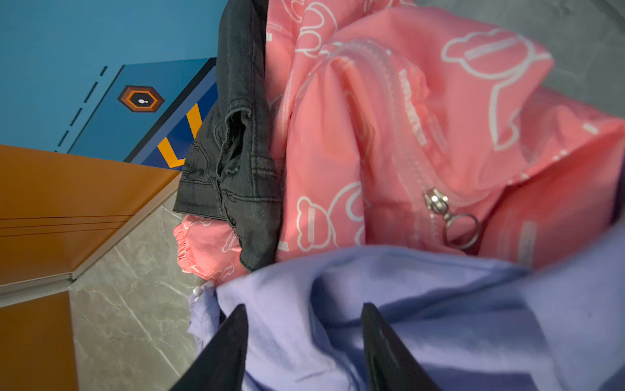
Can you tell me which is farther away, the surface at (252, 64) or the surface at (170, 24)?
surface at (170, 24)
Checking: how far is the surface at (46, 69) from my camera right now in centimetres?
21.1
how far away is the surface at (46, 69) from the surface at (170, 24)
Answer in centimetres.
12.3
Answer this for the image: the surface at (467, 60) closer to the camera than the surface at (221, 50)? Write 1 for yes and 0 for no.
1
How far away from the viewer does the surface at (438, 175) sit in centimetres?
11.0
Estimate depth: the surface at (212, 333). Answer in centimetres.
21.2
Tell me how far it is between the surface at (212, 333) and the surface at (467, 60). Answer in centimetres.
27.1
